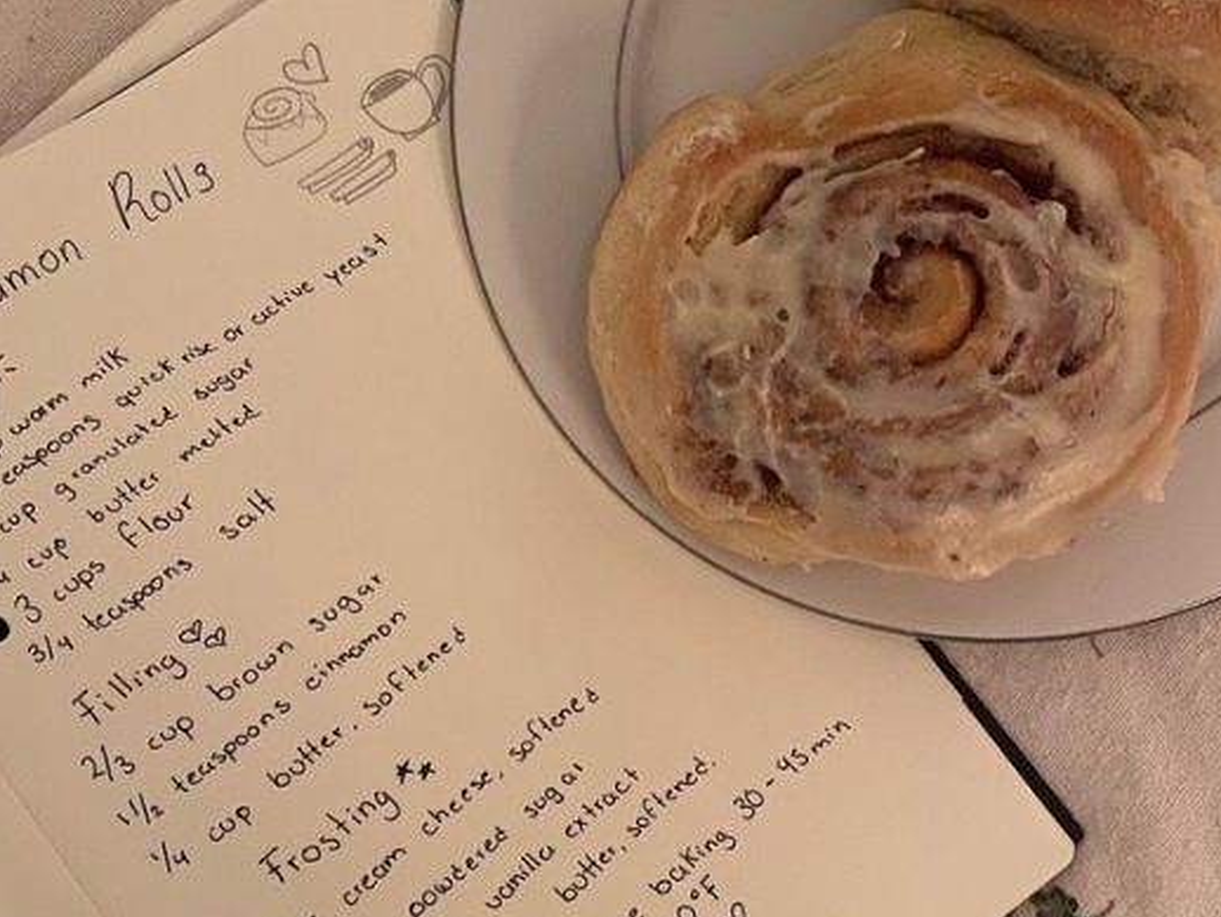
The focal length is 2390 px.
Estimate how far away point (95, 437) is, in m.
0.443
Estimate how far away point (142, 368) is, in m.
0.443
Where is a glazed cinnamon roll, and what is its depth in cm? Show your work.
Position in the image: (901, 305)
Opposite edges: (595, 357), (1217, 258)
Apparent span = √((1217 - 595)² + (357 - 258)²) = 630 px
True span ≈ 10.5 cm
Depth = focal length × true span / apparent span = 2390 × 10.5 / 630 = 39.8 cm
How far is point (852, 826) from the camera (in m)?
0.448
